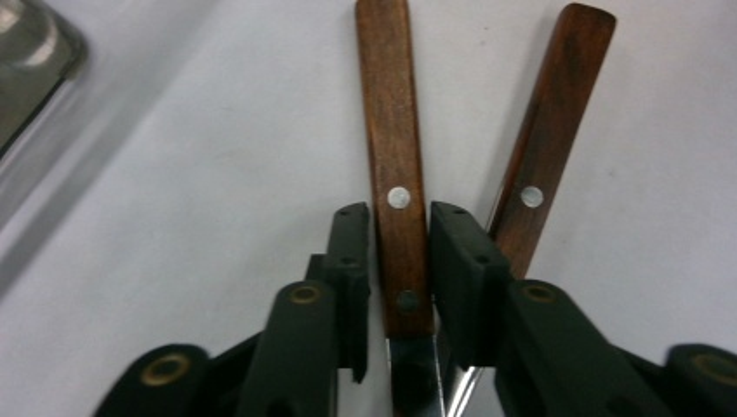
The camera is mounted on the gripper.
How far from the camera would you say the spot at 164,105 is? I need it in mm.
115 millimetres from the camera.
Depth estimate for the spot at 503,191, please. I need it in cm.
It's 10.7 centimetres away.
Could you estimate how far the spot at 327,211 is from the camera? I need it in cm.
The depth is 11.3 centimetres.
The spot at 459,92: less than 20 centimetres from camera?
Yep.
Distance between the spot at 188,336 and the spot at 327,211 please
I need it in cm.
Roughly 5.3 centimetres.
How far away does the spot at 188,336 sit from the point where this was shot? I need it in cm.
10.7 centimetres or so.
